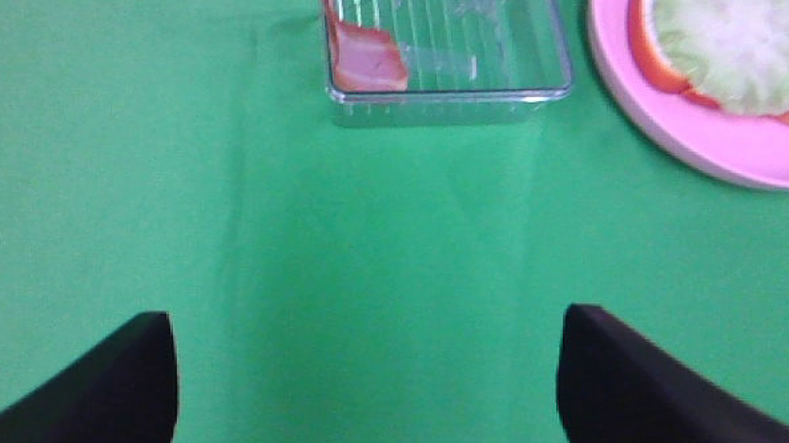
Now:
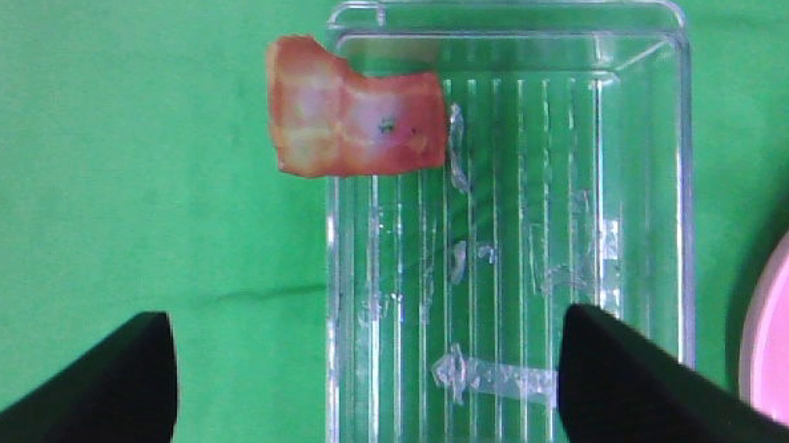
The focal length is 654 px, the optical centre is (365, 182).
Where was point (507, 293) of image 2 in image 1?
[433, 14]
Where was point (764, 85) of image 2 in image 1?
out of view
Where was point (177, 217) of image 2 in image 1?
out of view
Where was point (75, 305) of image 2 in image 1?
[122, 21]
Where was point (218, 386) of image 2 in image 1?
[233, 74]
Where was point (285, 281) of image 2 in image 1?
[279, 7]
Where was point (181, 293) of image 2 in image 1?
[203, 14]
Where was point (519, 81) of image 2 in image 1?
out of view
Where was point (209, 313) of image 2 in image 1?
[224, 27]
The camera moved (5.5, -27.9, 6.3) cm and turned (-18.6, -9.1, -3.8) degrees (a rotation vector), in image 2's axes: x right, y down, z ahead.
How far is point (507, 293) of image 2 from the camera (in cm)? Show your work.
Match in image 1: (433, 14)
Lens distortion: small
With the camera's turn undone = (433, 14) rotated by (18.6, 9.1, 3.8) degrees = (582, -244)
Shift in y = -244 - 293 = -537 px
Pixels from centre = -244 - 182 = -426 px
Depth = (focal length * move down - pixels from centre * move ahead) / shift = (654 * (-27.9) - (-426) * 6.3) / (-537) = (-18246.6 - (-2683.8)) / (-537) = -15562.8 / (-537) = 29.0 cm
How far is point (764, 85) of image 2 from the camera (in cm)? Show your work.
Match in image 1: out of view, so can't triangulate
Depth by eye ≈ 29.1 cm
